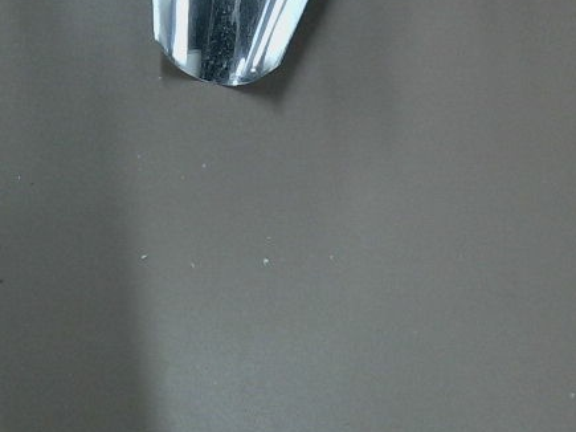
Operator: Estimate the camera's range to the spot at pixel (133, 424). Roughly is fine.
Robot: 34 cm
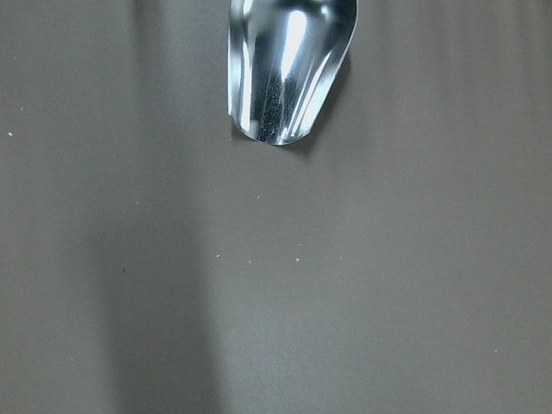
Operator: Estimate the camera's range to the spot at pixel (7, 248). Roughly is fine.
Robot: 34 cm
